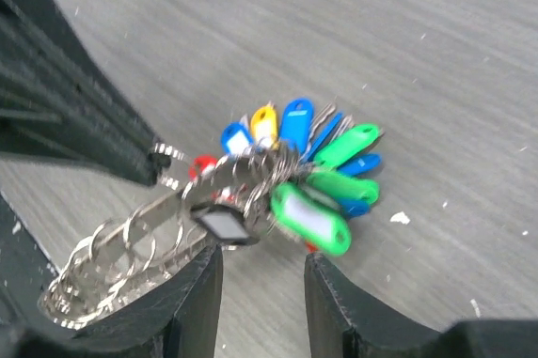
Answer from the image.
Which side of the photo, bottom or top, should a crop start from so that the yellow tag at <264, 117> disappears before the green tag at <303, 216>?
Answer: Top.
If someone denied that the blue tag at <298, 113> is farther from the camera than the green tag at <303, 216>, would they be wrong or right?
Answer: Wrong.
